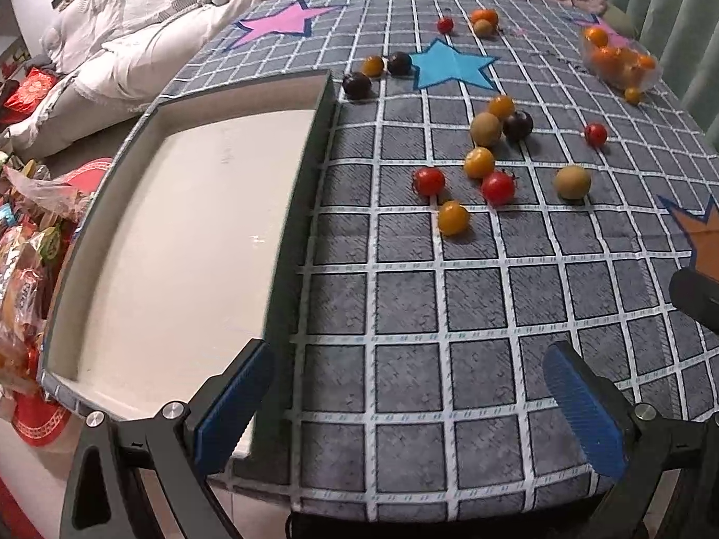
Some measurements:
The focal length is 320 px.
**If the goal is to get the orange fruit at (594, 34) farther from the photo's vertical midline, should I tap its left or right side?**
left

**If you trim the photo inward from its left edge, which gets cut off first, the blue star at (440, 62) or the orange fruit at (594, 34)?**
the blue star

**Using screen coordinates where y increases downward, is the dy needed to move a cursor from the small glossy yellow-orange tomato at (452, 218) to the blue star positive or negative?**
negative

